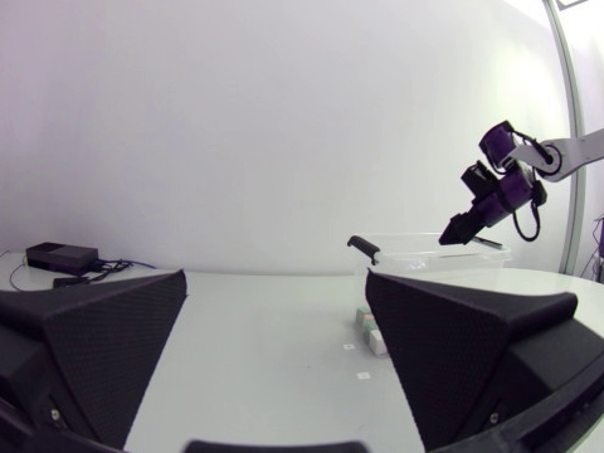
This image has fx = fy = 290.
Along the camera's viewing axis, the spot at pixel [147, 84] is 68 cm out.
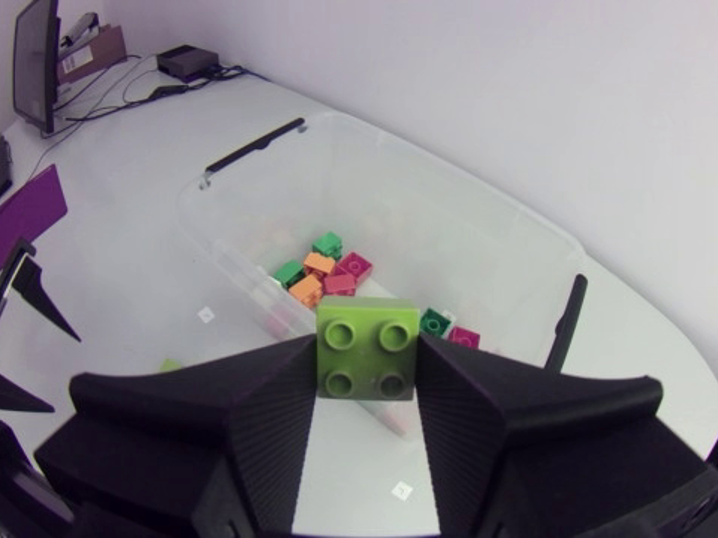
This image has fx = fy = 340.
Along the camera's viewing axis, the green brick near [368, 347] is 10 cm out.
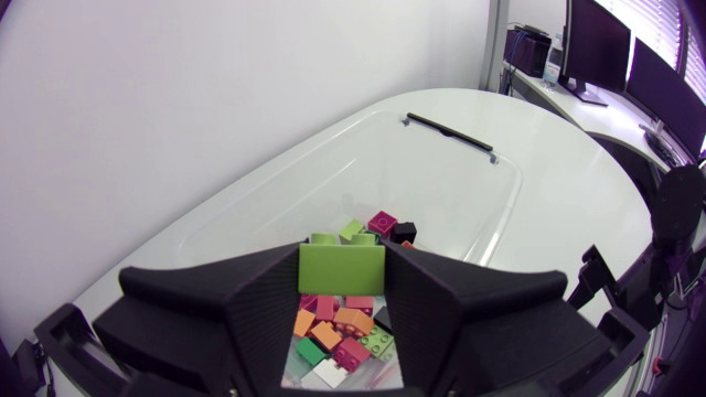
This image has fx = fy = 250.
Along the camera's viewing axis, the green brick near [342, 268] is 9 cm out.
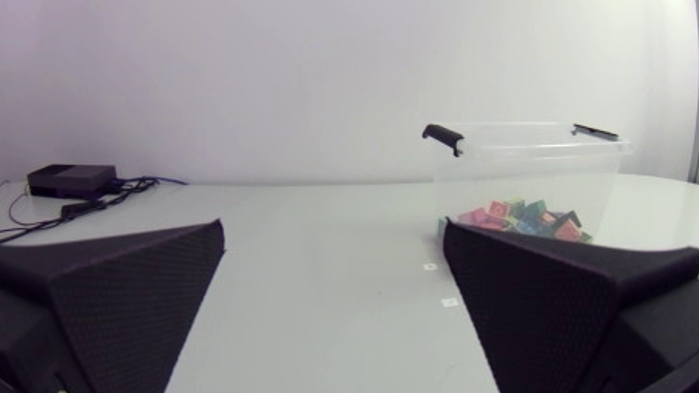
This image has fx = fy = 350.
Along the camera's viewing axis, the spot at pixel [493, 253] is 8 cm out.
